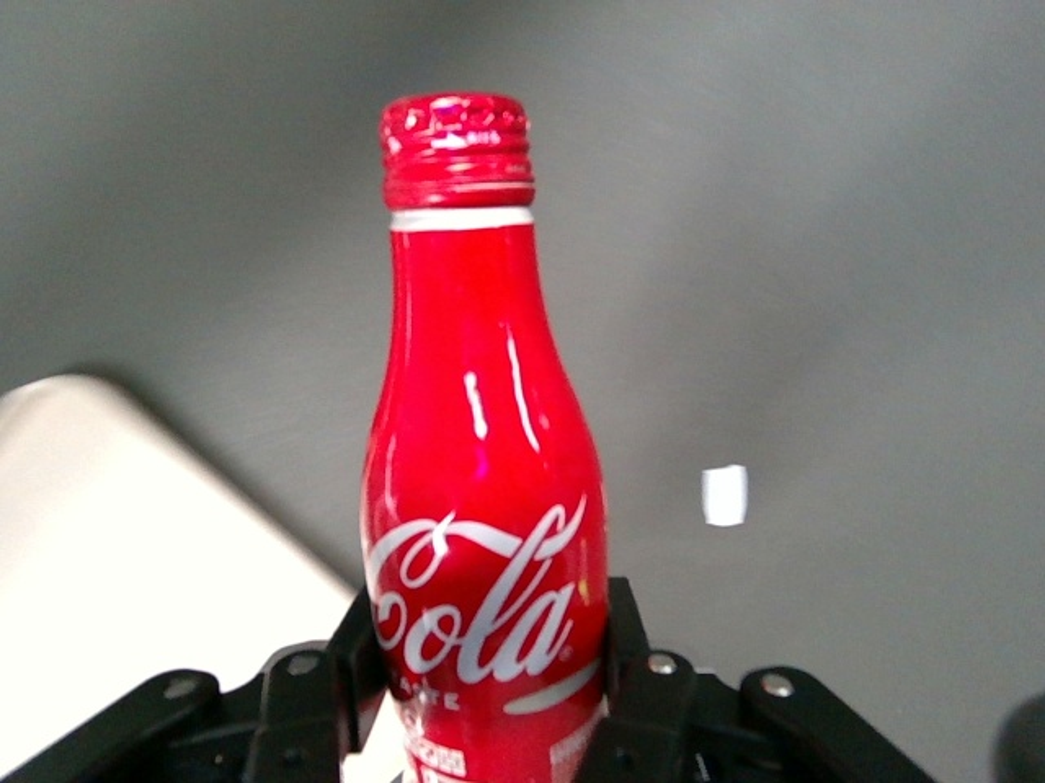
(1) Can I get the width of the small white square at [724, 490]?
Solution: 0.8 inches, roughly.
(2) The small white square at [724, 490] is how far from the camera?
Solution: Around 11.8 inches.
